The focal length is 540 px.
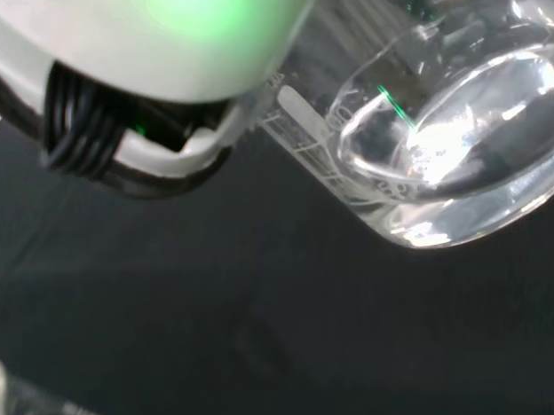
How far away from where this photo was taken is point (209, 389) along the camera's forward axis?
0.27 metres

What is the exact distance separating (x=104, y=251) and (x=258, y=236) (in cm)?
12.9

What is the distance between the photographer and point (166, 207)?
38.0cm

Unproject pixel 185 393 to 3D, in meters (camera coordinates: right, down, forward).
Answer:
(-0.046, 0.093, 0.274)

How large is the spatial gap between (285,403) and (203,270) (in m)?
0.10

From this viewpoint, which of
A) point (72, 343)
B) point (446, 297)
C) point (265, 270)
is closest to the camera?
point (446, 297)

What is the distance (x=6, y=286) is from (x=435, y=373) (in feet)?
1.09

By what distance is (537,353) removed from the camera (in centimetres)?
20.8

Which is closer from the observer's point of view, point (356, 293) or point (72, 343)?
point (356, 293)

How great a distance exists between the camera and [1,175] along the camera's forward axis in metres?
0.54

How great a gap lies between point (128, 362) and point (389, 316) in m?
0.15

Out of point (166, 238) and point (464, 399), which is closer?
point (464, 399)

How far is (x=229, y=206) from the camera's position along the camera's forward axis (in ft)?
1.14

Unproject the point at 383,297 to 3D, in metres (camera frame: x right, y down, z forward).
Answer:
(0.050, 0.042, 0.254)

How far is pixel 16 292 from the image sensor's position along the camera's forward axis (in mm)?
404

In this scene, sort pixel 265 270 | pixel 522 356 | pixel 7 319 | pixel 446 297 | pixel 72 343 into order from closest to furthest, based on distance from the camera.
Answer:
pixel 522 356, pixel 446 297, pixel 265 270, pixel 72 343, pixel 7 319

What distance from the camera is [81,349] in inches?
13.06

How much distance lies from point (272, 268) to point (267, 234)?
2.5cm

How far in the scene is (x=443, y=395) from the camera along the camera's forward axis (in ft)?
0.71

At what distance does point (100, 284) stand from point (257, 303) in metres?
0.13

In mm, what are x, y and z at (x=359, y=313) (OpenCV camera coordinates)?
(39, 50, 255)

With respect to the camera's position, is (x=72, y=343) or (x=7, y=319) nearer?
(x=72, y=343)

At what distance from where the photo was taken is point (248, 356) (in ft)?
0.89
